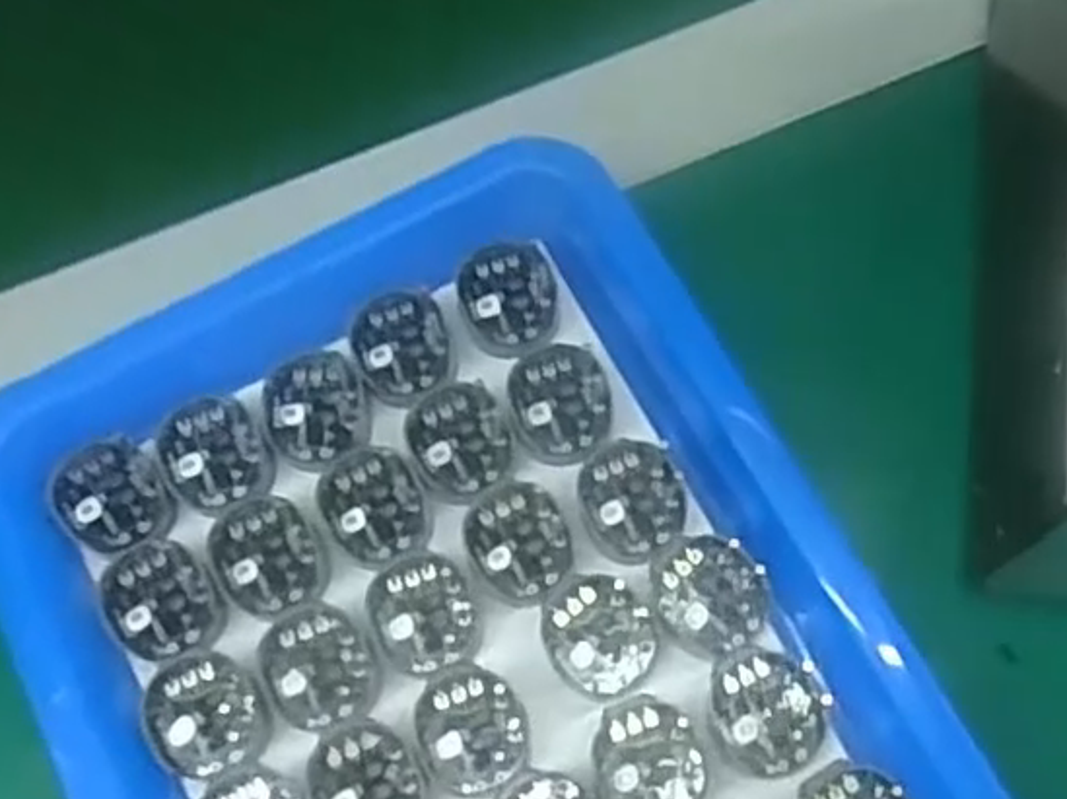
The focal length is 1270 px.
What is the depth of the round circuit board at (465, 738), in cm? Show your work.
Edge pixels: (472, 663), (472, 798)
Actual size ≈ 3.0 cm
Size in the image = 798 - 663 = 135 px
Depth = focal length * actual size / size in the image = 1270 * 3.0 / 135 = 28.2 cm
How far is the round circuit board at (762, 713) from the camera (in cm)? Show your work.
Edge pixels: (767, 650), (767, 778)
Actual size ≈ 2.9 cm
Size in the image = 778 - 650 = 128 px
Depth = focal length * actual size / size in the image = 1270 * 2.9 / 128 = 28.8 cm
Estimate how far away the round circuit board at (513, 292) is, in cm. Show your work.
Edge pixels: (509, 241), (508, 357)
Actual size ≈ 2.9 cm
Size in the image = sqrt((509 - 508)^2 + (357 - 241)^2) = 116 px
Depth = focal length * actual size / size in the image = 1270 * 2.9 / 116 = 31.8 cm
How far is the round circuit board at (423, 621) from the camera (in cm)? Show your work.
Edge pixels: (401, 558), (447, 666)
Actual size ≈ 2.7 cm
Size in the image = sqrt((447 - 401)^2 + (666 - 558)^2) = 117 px
Depth = focal length * actual size / size in the image = 1270 * 2.7 / 117 = 29.3 cm
